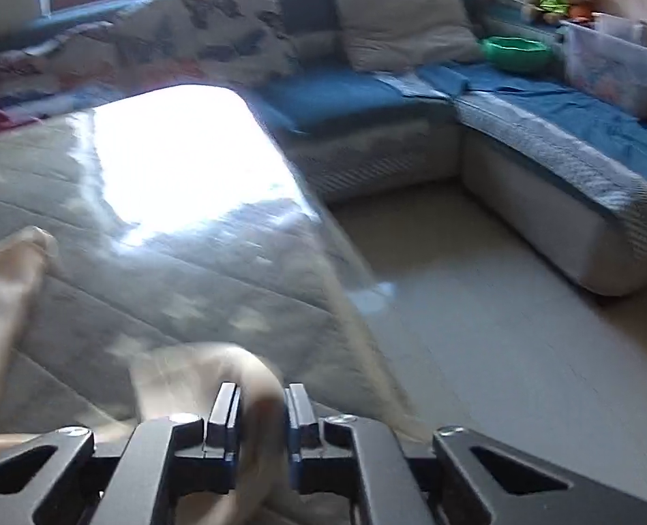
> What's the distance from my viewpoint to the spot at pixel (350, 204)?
roughly 1661 millimeters
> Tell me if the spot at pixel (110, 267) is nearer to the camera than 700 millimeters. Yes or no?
yes
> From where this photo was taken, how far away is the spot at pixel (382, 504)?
roughly 67 millimeters
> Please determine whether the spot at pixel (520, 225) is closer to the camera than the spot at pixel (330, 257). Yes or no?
no
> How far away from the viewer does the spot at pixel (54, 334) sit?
roughly 255 millimeters
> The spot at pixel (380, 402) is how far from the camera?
roughly 219 millimeters
